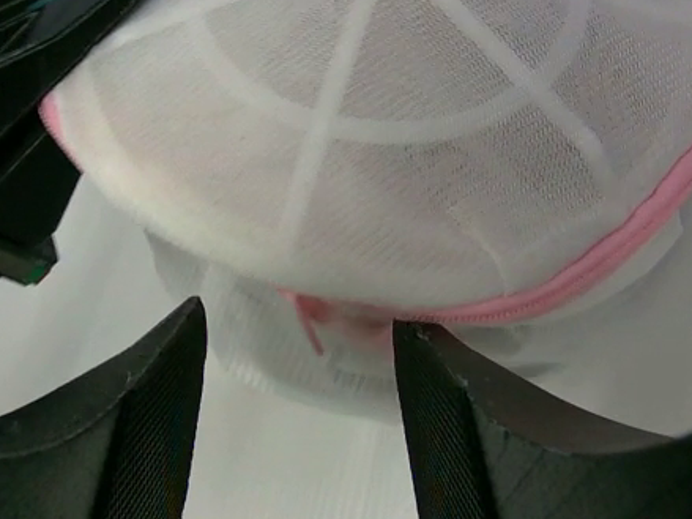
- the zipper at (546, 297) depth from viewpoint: 12.4 cm
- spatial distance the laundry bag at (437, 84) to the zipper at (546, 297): 4.7 cm
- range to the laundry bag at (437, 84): 12.3 cm
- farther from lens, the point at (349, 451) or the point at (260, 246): the point at (349, 451)
